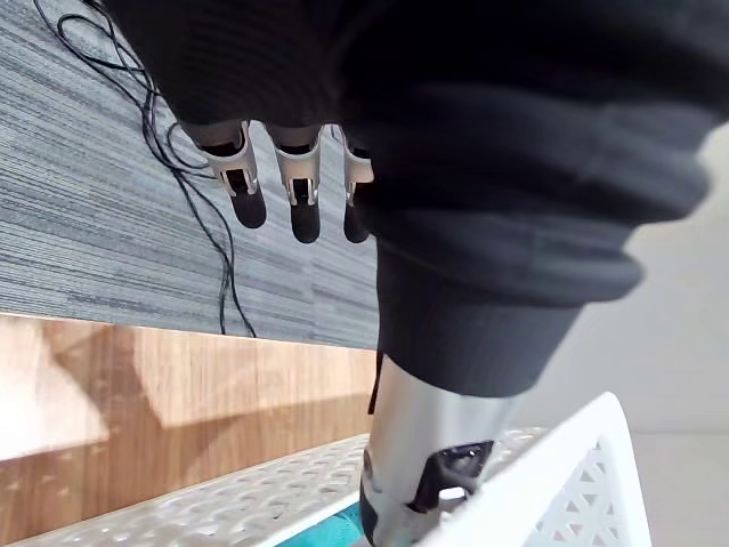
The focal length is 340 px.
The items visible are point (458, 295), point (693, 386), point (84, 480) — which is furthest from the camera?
point (693, 386)

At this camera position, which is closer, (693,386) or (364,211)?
(364,211)

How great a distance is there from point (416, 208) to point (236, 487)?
15.8cm

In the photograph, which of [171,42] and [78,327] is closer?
[171,42]

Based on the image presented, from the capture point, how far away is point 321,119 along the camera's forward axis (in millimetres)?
86

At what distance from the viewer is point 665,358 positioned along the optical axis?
3.190ft

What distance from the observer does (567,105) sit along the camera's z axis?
0.05 meters

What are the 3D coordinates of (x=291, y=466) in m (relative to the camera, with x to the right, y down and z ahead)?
(-0.038, 0.100, 0.177)

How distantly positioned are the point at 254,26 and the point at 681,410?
127.6 cm

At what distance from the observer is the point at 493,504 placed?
0.246 ft

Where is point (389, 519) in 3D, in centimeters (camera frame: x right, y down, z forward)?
(0.5, 5.1, 6.9)

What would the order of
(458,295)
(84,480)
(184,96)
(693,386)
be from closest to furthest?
1. (458,295)
2. (184,96)
3. (84,480)
4. (693,386)

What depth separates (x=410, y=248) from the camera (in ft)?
0.18

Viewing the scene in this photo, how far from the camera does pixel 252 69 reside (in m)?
0.07

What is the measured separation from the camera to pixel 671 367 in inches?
37.54

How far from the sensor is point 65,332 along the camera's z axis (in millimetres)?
127

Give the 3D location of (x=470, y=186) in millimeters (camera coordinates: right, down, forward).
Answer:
(16, -13, 50)

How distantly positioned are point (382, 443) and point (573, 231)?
2.04 inches

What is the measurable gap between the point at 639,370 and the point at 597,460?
111.0 centimetres

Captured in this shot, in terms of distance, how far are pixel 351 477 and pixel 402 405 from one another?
0.305ft

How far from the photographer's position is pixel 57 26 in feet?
1.79

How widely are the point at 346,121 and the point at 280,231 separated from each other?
29.46 inches

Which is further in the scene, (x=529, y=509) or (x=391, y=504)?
(x=529, y=509)
